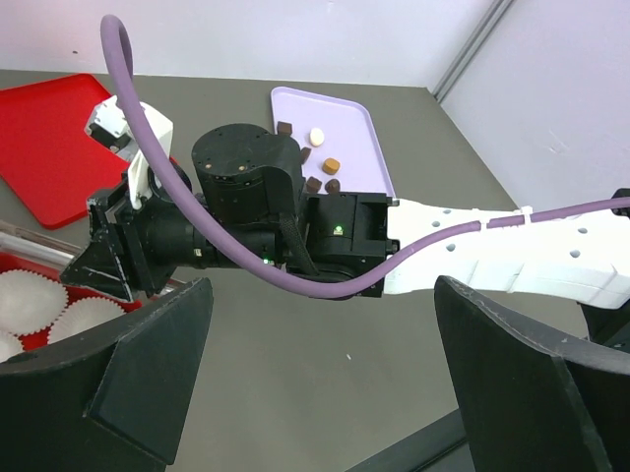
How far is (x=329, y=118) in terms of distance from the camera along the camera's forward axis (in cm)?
80.1

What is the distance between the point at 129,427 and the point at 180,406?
0.102ft

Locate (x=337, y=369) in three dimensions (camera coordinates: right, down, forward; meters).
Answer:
(0.023, 0.175, 0.506)

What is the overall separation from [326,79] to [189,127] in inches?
14.39

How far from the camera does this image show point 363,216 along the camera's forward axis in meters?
0.30

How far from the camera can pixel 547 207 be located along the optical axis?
0.86 metres

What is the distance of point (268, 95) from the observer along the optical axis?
78.0 centimetres

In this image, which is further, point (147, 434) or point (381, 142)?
point (381, 142)

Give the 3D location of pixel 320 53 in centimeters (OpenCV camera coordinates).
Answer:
(0.1, -38.8, 81.0)

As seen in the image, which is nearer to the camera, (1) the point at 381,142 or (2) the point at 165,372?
(2) the point at 165,372

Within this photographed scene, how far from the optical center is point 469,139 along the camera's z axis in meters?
1.01

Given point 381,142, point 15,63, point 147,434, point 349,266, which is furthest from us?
point 381,142

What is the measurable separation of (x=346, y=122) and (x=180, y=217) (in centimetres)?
58.2

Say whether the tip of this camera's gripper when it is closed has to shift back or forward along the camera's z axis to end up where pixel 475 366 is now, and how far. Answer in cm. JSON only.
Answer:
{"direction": "back", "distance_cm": 4.1}

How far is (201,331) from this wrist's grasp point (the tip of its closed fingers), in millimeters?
47

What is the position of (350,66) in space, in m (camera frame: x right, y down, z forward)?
(0.070, -0.388, 0.872)

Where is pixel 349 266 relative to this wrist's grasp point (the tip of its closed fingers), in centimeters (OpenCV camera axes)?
(2.1, 0.3, 13.8)

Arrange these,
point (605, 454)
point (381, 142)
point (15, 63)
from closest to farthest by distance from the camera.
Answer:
point (605, 454), point (15, 63), point (381, 142)

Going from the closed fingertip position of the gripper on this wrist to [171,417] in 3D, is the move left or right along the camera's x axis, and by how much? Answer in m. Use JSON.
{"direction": "left", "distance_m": 0.044}

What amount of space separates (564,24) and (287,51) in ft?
1.86

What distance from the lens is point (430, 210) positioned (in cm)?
29.9

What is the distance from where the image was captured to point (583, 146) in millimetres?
779

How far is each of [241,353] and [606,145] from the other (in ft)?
2.56

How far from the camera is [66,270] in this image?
335mm

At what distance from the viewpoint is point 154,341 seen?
0.326 ft

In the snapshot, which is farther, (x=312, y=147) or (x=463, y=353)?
(x=312, y=147)

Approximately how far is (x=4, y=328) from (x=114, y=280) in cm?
16.2
